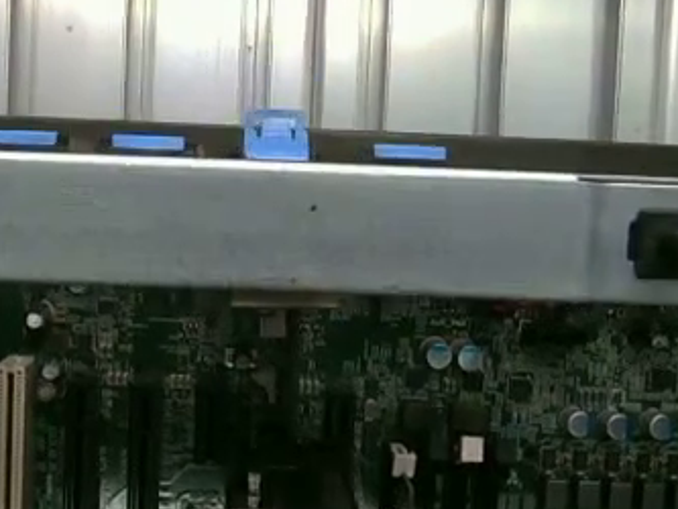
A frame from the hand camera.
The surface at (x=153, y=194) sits 102 millimeters from the camera.
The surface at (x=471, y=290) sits 107 millimeters from the camera.
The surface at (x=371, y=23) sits 274 millimeters from the camera.
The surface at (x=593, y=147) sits 267 millimeters from the camera.
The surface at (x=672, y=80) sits 284 millimeters from the camera.
